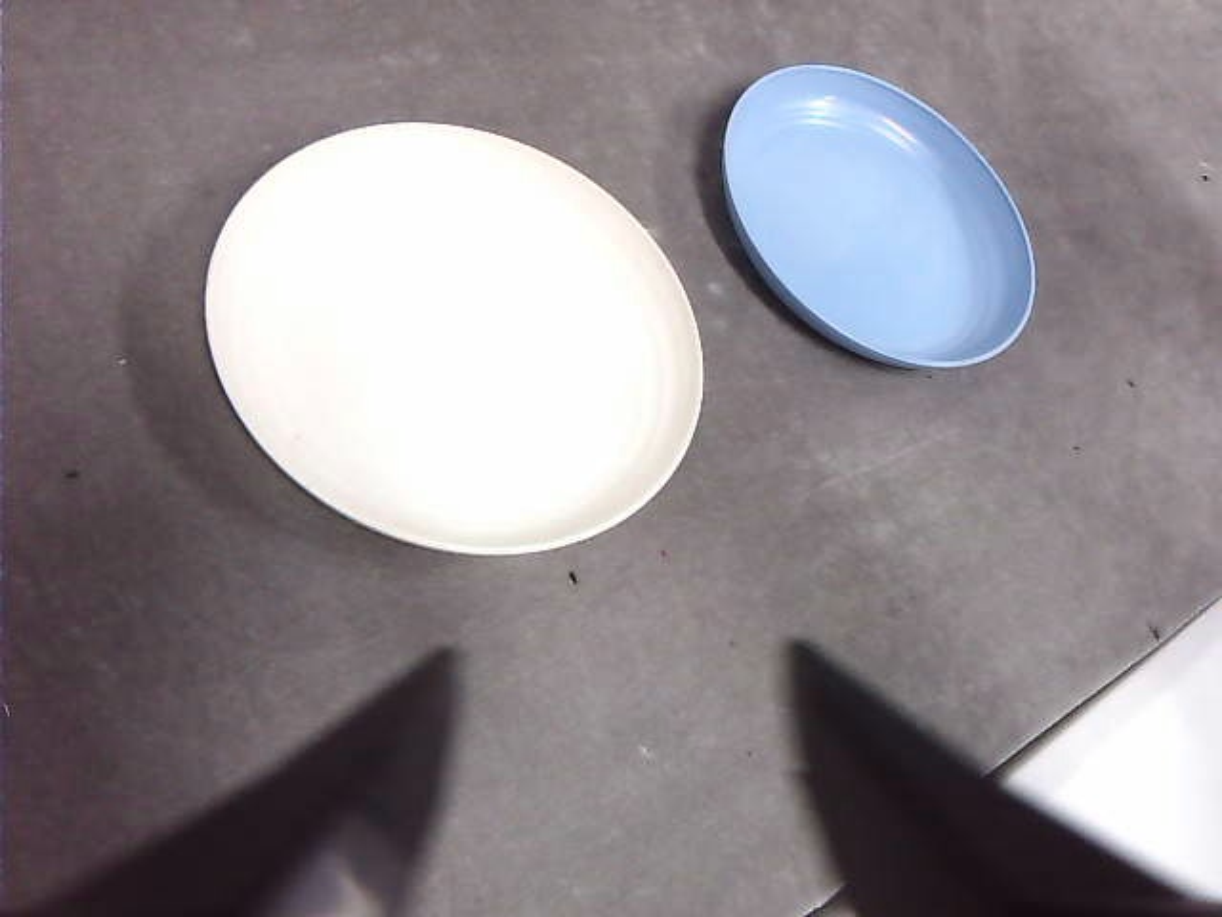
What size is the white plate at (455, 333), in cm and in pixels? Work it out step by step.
Physical span: about 20.1 cm
Edges: (224, 224), (685, 455)
Span in pixels = sqrt((685 - 224)^2 + (455 - 224)^2) = 516 px
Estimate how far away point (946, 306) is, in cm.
49.5
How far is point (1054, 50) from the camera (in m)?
0.669
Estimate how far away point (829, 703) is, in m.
0.101
